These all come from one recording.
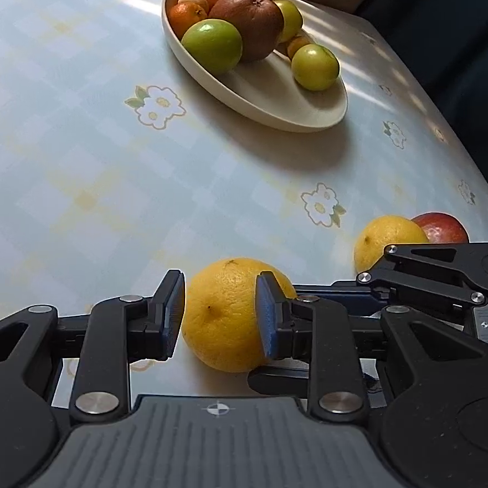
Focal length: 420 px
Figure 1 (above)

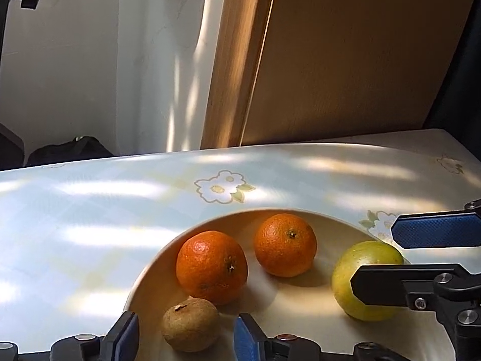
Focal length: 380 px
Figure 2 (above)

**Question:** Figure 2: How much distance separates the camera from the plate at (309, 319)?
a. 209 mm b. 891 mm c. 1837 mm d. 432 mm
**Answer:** a.

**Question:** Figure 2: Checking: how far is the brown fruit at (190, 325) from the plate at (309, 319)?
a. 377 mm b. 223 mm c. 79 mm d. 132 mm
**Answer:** c.

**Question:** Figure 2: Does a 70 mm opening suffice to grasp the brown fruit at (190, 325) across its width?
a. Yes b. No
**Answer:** a.

